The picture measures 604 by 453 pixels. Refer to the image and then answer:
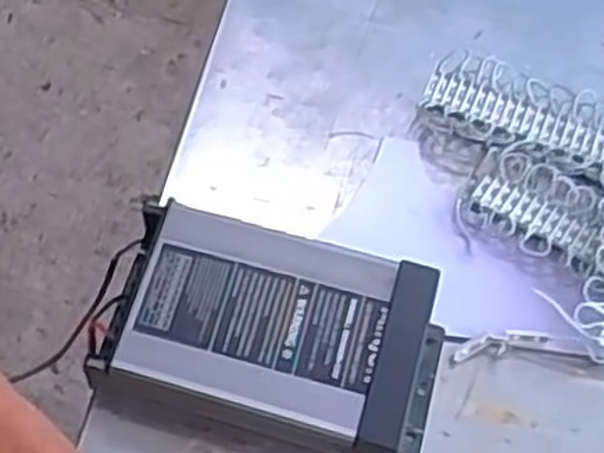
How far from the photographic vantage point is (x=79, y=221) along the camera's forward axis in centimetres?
141.8

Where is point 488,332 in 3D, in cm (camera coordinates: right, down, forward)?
(11.1, 6.4, 56.0)

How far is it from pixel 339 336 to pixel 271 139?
175 millimetres

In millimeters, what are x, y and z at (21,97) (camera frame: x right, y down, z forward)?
(-473, -217, 1522)

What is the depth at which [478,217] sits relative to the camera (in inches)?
23.43

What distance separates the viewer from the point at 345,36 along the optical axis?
672 millimetres

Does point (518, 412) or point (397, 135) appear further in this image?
point (397, 135)

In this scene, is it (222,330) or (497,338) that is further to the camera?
(497,338)

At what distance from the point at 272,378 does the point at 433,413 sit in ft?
0.358

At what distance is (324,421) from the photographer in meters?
0.479

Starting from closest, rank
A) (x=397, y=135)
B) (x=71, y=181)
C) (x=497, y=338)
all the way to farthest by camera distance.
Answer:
(x=497, y=338), (x=397, y=135), (x=71, y=181)

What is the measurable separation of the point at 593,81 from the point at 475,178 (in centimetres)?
12.1

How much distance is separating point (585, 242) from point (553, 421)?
11.6cm

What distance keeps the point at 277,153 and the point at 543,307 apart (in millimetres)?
198

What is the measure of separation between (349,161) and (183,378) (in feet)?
0.672

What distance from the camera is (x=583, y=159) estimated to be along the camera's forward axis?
623 mm

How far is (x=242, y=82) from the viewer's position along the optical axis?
644 millimetres

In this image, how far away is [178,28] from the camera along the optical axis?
1630 millimetres

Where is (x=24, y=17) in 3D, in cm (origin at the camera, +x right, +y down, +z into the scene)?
(-50.0, -37.6, 163.0)

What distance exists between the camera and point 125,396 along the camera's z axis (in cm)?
52.0

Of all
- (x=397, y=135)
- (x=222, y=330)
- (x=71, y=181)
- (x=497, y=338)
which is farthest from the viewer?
(x=71, y=181)

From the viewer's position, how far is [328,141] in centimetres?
62.8
